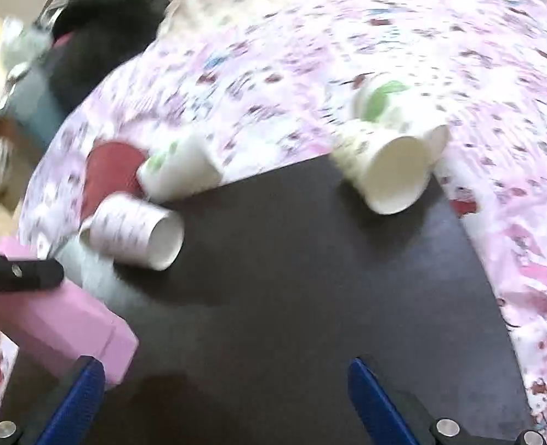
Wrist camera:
(1) Which of the spot at (439, 38) and the spot at (385, 151) is at the front, depth-wise?
Solution: the spot at (385, 151)
(2) depth from camera for the spot at (18, 306)
Solution: I'd say 14.9 cm.
(3) how far away is the spot at (399, 74) from the camera in this shot
Solution: About 39.8 cm from the camera.
(4) what depth is the spot at (376, 222) at
Solution: Its depth is about 28.4 cm.
